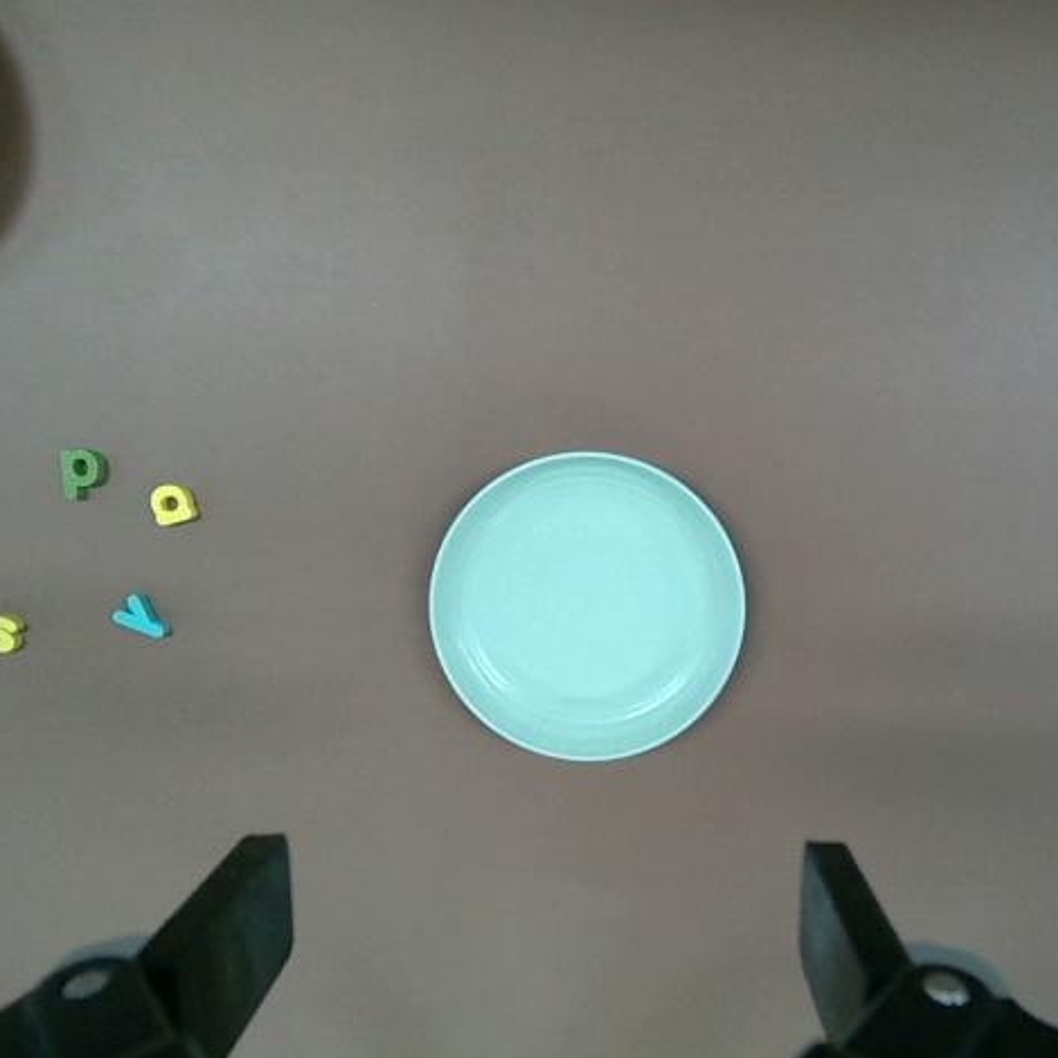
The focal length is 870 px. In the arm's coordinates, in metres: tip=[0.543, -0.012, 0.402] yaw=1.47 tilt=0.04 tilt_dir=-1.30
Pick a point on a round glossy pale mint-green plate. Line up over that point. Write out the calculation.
Round glossy pale mint-green plate: pixel (588, 590)
Spot straight below the gripper: (611, 555)
Gap right in the picture ≈ -0.015 m
Gap up in the picture ≈ -0.023 m
Picture right, in the arm's axes = (cos(yaw), sin(yaw)) = (cos(1.47), sin(1.47)) = (0.101, 0.995)
Picture up, in the arm's axes = (-sin(yaw), cos(yaw)) = (-0.995, 0.101)
Move = gap right * picture right + gap up * picture up = -0.015 * (0.101, 0.995) + (-0.023) * (-0.995, 0.101) = (0.021, -0.017) m
New position = tip + move = (0.543, -0.012) + (0.021, -0.017) = (0.564, -0.029) m
Distance to move = sqrt(0.021^2 + (-0.017)^2) = 0.027 m
Already lined up (within 0.02 m)? 0.027 >= 0.02, so no
